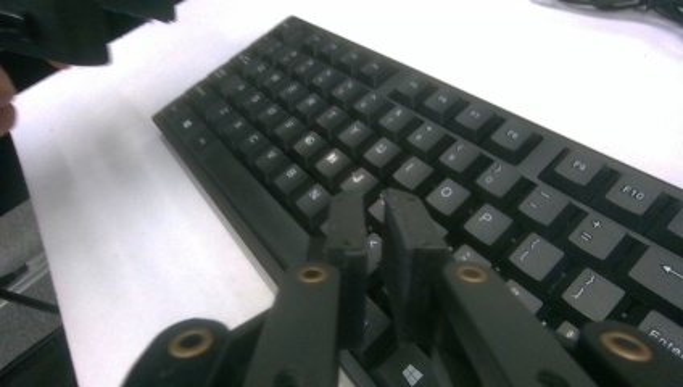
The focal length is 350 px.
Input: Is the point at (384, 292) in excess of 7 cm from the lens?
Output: Yes.
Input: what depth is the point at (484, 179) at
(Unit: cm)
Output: Approx. 13.7 cm.
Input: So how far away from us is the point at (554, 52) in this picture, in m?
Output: Approx. 0.198 m.
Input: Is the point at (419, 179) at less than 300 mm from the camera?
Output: Yes.
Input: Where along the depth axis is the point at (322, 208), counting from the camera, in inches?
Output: Approx. 5.9 in.
